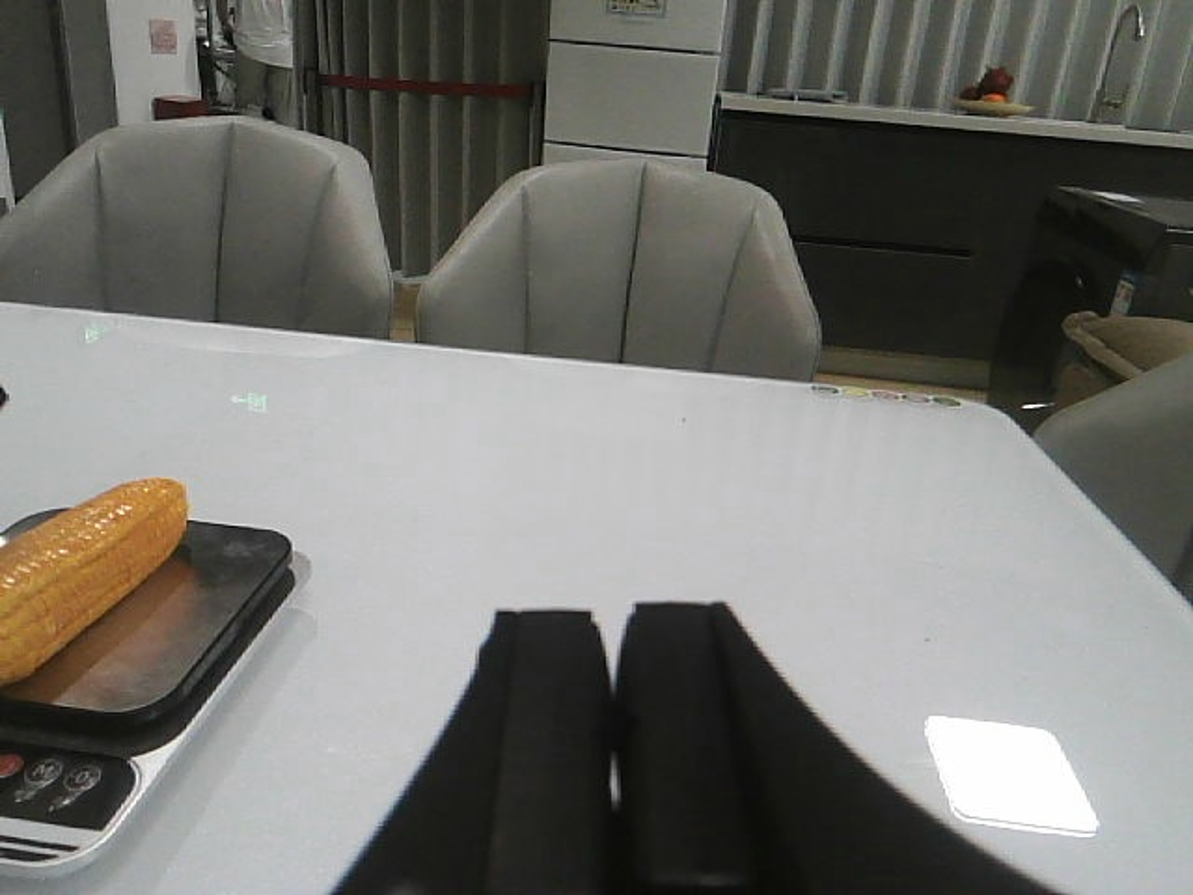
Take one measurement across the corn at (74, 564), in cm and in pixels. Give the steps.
Real span ≈ 4.2 cm
Edge pixels: (42, 525), (110, 607)
Apparent span = sqrt((110 - 42)^2 + (607 - 525)^2) = 107 px
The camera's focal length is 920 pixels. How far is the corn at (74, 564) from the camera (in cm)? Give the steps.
Depth = focal length * real span / apparent span = 920 * 4.2 / 107 = 36.1 cm
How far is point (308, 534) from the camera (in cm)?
53.9
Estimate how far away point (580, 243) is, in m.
1.154
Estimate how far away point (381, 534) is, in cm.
54.6
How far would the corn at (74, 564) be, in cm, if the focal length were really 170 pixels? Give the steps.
Depth = focal length * real span / apparent span = 170 * 4.2 / 107 = 6.7 cm
